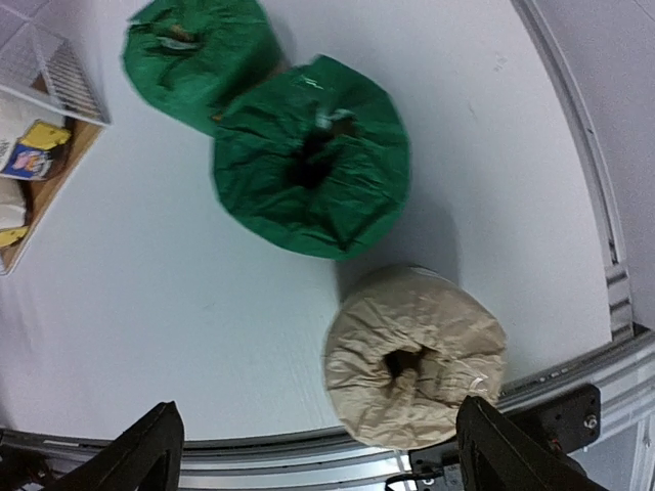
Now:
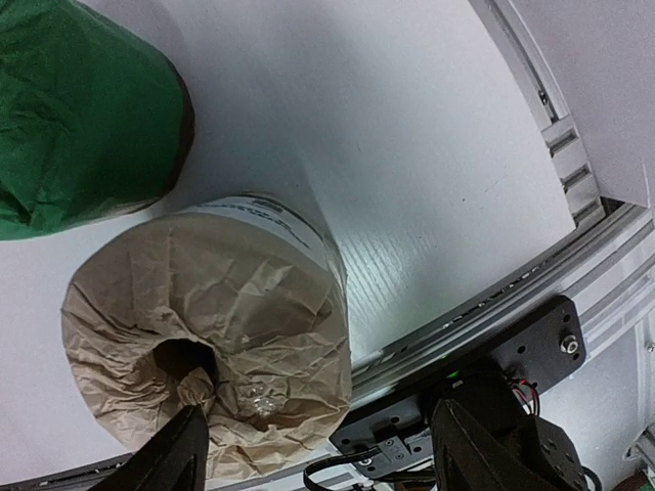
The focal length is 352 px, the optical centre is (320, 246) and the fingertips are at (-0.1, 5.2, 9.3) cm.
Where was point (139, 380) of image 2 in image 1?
[379, 367]
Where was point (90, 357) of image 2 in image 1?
[356, 346]
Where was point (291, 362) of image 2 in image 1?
[480, 370]
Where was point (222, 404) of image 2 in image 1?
[421, 392]
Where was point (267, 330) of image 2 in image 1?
[475, 350]
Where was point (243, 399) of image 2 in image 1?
[444, 388]
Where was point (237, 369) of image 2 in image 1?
[453, 369]
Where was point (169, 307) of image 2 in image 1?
[435, 326]
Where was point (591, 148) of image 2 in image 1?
[633, 287]
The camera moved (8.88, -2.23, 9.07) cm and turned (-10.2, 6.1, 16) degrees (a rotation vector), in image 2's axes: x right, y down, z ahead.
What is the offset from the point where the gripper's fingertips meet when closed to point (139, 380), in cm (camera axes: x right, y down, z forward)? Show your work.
In image 1: (379, 367)
Lens distortion: too large to triangulate
Depth: about 10.6 cm
Right of the camera: about -6.3 cm
Down from the camera: about 4.7 cm
Offset = (right, down, depth) - fingertips = (-6.3, 4.7, 10.6) - (-0.1, 5.2, 9.3) = (-6.2, -0.5, 1.3) cm
Between the fingers? no
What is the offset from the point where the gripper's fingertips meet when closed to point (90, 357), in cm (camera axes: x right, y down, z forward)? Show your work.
In image 1: (356, 346)
Lens distortion: too large to triangulate
Depth: about 9.9 cm
Right of the camera: about -7.9 cm
Down from the camera: about 3.8 cm
Offset = (right, down, depth) - fingertips = (-7.9, 3.8, 9.9) - (-0.1, 5.2, 9.3) = (-7.8, -1.4, 0.6) cm
Between the fingers? no
